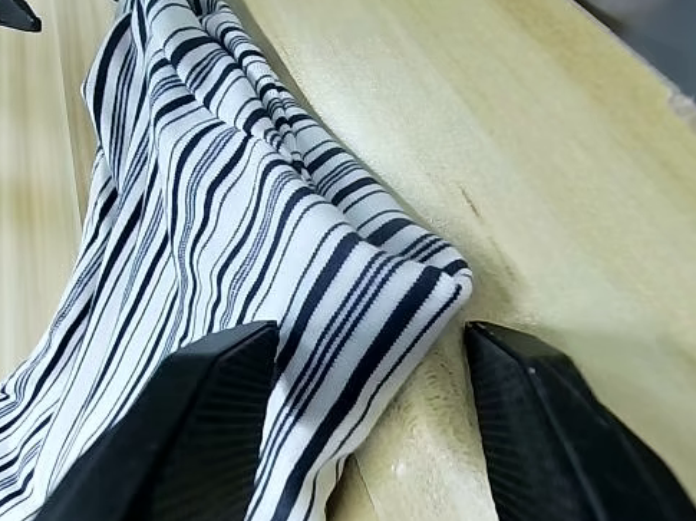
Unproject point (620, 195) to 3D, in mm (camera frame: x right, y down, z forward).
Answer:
(55, -13, 85)

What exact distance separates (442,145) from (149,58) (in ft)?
0.431

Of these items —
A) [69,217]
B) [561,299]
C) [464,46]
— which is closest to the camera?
[561,299]

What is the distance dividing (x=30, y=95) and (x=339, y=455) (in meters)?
0.458

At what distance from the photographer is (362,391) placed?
0.095 m

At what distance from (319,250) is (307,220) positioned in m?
0.012

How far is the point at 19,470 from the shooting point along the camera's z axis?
0.718ft

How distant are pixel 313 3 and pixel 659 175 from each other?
5.03 inches

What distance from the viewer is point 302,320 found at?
4.09 inches

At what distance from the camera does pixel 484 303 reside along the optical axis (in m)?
0.093

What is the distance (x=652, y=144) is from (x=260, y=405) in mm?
93

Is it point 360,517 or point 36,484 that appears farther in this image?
point 36,484

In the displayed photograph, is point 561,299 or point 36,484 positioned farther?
point 36,484

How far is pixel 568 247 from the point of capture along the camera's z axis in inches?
3.46

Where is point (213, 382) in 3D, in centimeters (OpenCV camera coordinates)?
(-2.1, 1.9, 6.7)

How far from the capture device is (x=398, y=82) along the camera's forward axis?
128 millimetres

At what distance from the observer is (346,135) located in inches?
5.27

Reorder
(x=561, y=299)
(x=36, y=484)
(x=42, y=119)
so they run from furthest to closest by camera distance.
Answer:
(x=42, y=119) → (x=36, y=484) → (x=561, y=299)

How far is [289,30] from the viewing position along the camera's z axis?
0.166 metres

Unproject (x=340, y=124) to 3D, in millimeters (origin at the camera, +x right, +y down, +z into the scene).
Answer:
(-2, -40, 137)

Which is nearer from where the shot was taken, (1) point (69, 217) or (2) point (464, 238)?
(2) point (464, 238)

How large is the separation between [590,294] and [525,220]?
0.070 feet

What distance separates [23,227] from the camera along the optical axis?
0.344 meters
